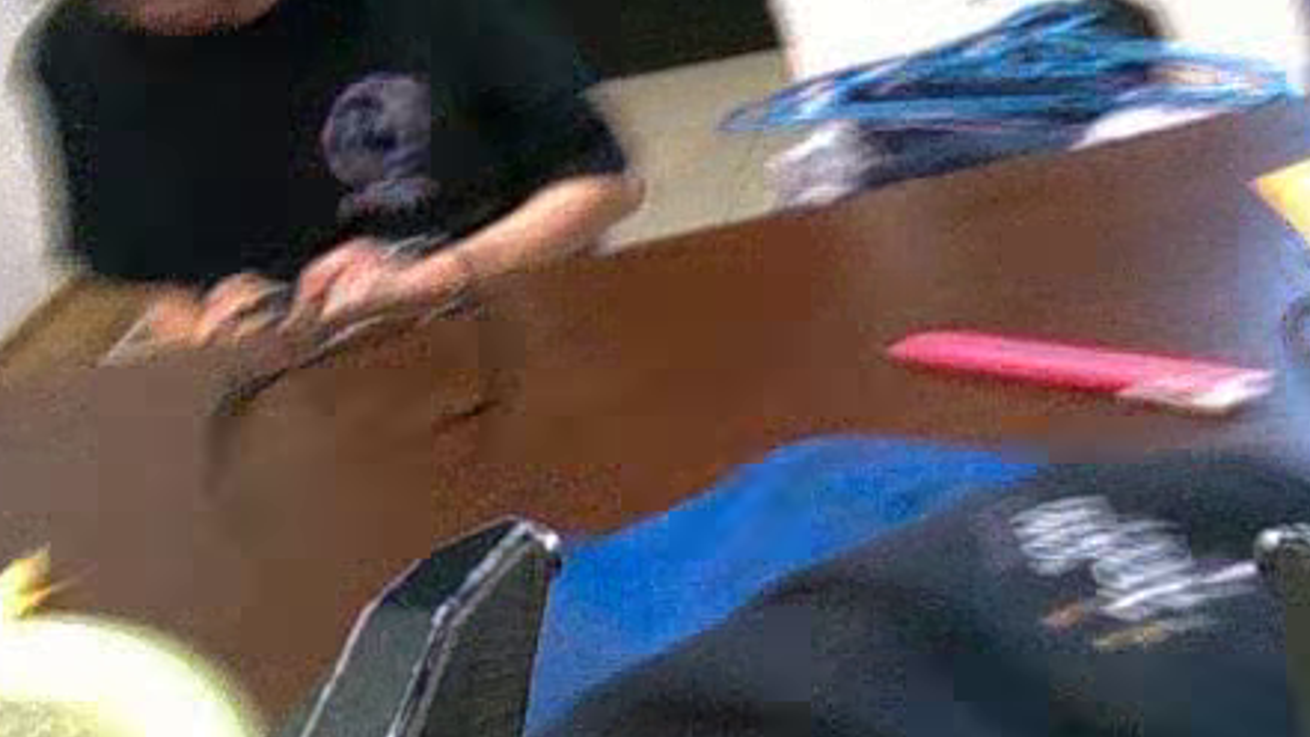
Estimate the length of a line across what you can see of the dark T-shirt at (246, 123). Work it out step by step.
Physical size ≈ 39.1 cm
Endpoints: (66, 194), (534, 12)
Size in the image = √((534 - 66)² + (194 - 12)²) = 502 px
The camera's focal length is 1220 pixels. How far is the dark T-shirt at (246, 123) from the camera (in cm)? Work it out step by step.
Depth = focal length · physical size / size in the image = 1220 · 39.1 / 502 = 95.0 cm
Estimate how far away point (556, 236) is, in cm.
97.7
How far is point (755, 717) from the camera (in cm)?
19.3
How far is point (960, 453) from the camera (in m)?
0.397
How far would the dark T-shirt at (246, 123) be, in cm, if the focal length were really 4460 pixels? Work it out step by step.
Depth = focal length · physical size / size in the image = 4460 · 39.1 / 502 = 347.4 cm
